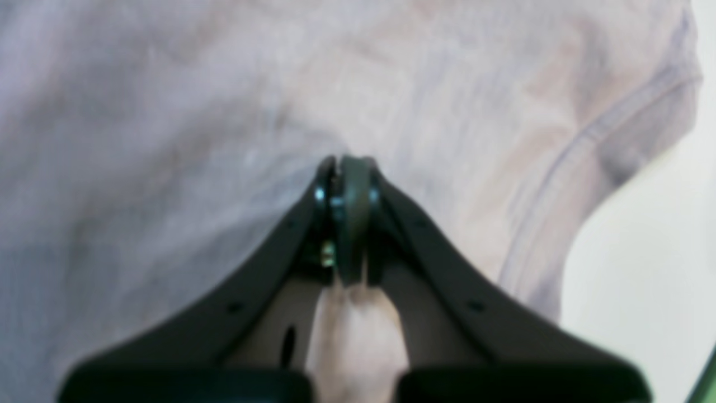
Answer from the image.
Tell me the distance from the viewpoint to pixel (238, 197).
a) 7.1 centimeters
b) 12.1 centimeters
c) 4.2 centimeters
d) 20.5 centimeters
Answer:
b)
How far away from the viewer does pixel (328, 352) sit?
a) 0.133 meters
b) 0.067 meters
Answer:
a)
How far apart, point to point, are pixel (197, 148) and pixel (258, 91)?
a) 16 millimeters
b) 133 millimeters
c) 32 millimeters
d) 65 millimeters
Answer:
c)
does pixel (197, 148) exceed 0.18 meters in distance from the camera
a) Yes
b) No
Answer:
b)
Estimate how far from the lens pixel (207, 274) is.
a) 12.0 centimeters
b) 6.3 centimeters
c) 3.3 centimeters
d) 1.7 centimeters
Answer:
a)
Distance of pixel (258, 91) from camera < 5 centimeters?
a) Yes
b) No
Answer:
b)
